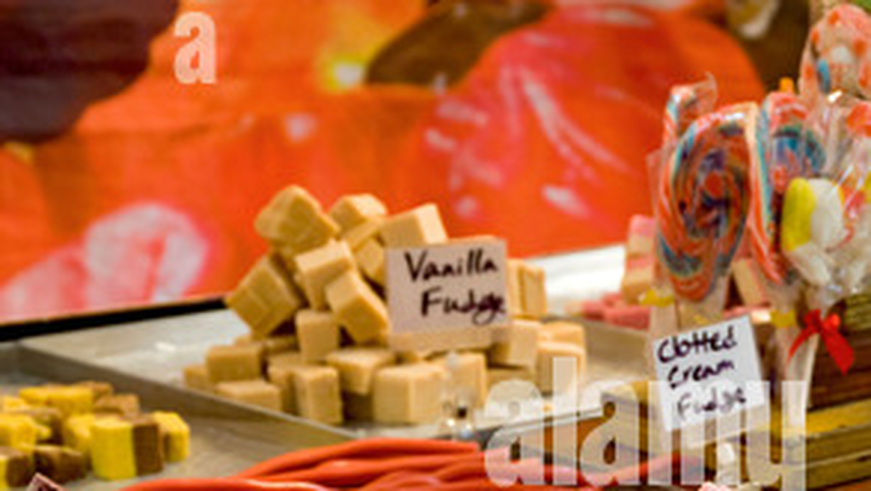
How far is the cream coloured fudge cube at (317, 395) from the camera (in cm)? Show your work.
Edges: (318, 365), (318, 423)
Real size: about 9.6 cm
Apparent size = 423 - 365 = 58 px
Focal length: about 2120 px
Distance from the camera = focal length * real size / apparent size = 2120 * 9.6 / 58 = 350.9 cm
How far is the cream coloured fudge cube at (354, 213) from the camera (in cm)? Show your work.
Edges: (332, 219), (381, 202)
Real size: about 9.3 cm
Apparent size = sqrt((381 - 332)^2 + (219 - 202)^2) = 52 px
Distance from the camera = focal length * real size / apparent size = 2120 * 9.3 / 52 = 379.2 cm
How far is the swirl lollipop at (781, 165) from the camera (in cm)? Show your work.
Edges: (785, 90), (785, 284)
Real size: about 26.8 cm
Apparent size = 284 - 90 = 194 px
Distance from the camera = focal length * real size / apparent size = 2120 * 26.8 / 194 = 292.9 cm
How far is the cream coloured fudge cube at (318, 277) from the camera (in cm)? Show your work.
Edges: (297, 287), (352, 252)
Real size: about 11.3 cm
Apparent size = sqrt((352 - 297)^2 + (287 - 252)^2) = 65 px
Distance from the camera = focal length * real size / apparent size = 2120 * 11.3 / 65 = 368.6 cm
